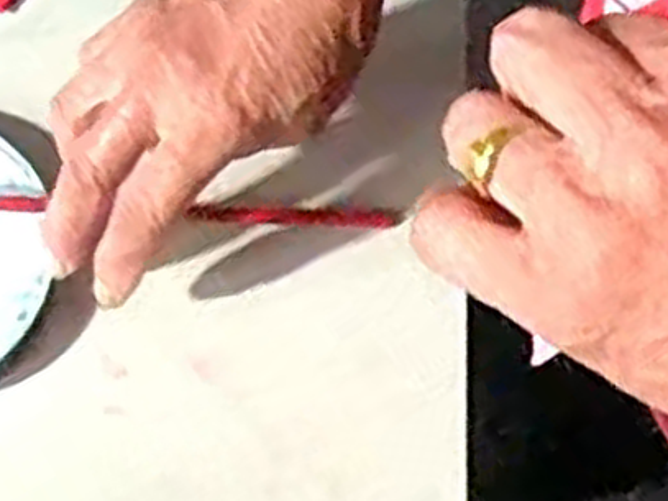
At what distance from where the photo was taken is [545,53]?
28.5 cm

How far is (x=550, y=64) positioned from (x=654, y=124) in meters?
0.029

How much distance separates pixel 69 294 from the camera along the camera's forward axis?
450 millimetres

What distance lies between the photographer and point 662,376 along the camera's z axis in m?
0.284

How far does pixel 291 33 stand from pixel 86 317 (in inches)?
5.67

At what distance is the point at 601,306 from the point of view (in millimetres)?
275

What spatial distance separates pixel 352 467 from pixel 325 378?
0.036 m

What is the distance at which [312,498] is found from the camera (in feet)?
1.462

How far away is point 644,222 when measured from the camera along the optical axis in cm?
26.8

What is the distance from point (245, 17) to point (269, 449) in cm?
16.6

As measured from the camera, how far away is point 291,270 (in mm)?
483

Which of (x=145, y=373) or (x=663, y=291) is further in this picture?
(x=145, y=373)

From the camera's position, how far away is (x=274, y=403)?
1.512 feet

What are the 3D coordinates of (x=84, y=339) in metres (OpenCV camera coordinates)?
(-0.097, 0.035, 0.451)

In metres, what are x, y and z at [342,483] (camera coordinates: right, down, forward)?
(0.002, 0.086, 0.449)

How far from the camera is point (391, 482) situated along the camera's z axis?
0.450 meters

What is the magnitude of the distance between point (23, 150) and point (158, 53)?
117 mm

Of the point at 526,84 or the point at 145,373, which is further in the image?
the point at 145,373

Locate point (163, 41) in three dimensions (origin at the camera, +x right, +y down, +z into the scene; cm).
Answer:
(-5.7, -7.0, 39.0)

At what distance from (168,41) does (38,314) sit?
12.4 centimetres
